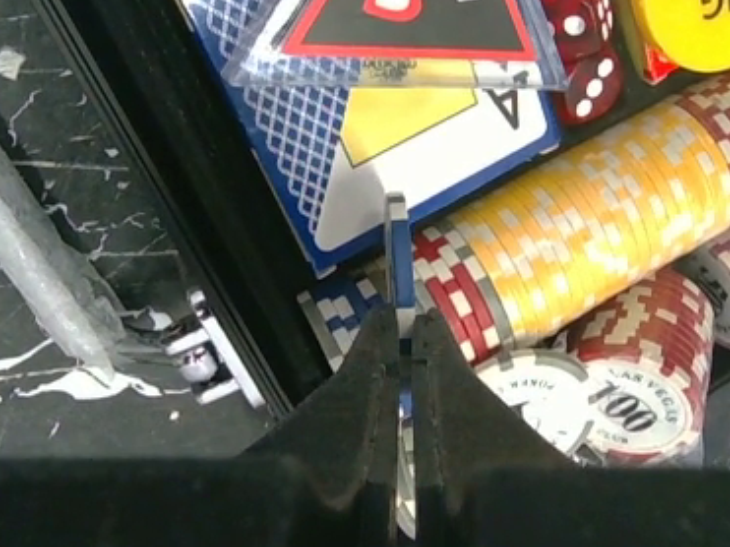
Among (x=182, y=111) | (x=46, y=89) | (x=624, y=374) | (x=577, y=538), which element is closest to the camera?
(x=577, y=538)

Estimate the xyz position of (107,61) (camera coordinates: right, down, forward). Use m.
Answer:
(-0.045, -0.037, 0.136)

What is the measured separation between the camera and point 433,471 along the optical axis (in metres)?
0.074

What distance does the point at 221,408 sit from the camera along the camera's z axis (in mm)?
218

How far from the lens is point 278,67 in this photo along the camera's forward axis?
0.468 ft

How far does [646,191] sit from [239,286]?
9.7cm

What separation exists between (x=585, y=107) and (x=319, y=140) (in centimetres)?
7.0

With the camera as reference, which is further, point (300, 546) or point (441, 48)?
point (441, 48)

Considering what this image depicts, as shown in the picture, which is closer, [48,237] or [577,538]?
[577,538]

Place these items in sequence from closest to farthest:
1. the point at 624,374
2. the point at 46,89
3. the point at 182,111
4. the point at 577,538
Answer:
the point at 577,538 → the point at 182,111 → the point at 46,89 → the point at 624,374

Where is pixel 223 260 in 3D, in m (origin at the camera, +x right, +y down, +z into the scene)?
(-0.028, -0.003, 0.159)

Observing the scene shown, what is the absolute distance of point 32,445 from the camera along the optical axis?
0.204m

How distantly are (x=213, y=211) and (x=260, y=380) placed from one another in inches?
1.74

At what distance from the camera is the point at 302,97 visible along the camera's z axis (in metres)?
0.154

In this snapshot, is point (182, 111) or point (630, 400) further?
point (630, 400)

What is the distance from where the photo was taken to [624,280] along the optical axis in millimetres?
186

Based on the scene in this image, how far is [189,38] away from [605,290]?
11.0 centimetres

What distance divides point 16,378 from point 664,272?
171mm

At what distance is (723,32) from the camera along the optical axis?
0.591 ft

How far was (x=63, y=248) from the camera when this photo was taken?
0.582 feet

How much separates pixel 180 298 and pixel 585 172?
0.106 m

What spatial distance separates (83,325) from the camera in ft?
0.587

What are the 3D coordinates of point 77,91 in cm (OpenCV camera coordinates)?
(-6.3, -4.0, 17.1)
